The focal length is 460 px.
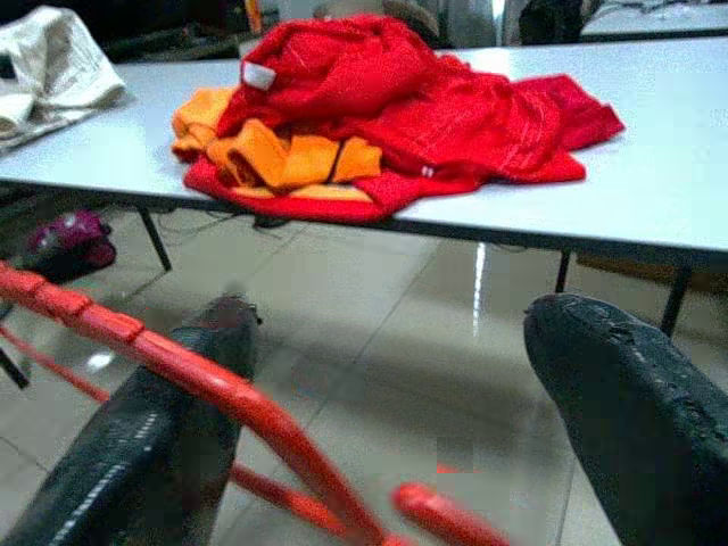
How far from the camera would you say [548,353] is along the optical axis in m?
0.093

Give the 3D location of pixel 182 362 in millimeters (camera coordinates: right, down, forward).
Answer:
(-25, 13, 64)

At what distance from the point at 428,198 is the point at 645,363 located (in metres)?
0.355

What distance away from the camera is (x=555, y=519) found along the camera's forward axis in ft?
2.692

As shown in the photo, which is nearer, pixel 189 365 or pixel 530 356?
pixel 189 365

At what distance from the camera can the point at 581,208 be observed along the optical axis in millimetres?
362

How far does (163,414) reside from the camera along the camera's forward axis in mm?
60

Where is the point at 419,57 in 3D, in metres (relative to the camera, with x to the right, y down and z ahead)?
(0.060, -0.228, 0.494)

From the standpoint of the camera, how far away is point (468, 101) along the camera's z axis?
492 millimetres

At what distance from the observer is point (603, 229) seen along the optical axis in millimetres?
336

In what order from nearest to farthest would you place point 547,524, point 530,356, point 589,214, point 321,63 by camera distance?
1. point 530,356
2. point 589,214
3. point 321,63
4. point 547,524

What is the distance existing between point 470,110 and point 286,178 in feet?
0.664

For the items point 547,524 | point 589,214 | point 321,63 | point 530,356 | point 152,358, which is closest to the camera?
point 152,358

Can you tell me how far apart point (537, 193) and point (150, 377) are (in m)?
0.378

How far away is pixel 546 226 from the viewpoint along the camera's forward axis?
347 millimetres

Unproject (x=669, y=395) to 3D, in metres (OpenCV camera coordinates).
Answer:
(0.041, 0.017, 0.062)

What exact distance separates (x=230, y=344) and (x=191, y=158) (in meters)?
0.535

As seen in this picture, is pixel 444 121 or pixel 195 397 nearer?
pixel 195 397

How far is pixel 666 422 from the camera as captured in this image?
6.1 centimetres

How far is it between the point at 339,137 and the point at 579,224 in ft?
0.801

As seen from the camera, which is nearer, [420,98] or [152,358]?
[152,358]

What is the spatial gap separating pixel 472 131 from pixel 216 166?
26.4cm

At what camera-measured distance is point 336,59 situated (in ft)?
1.556
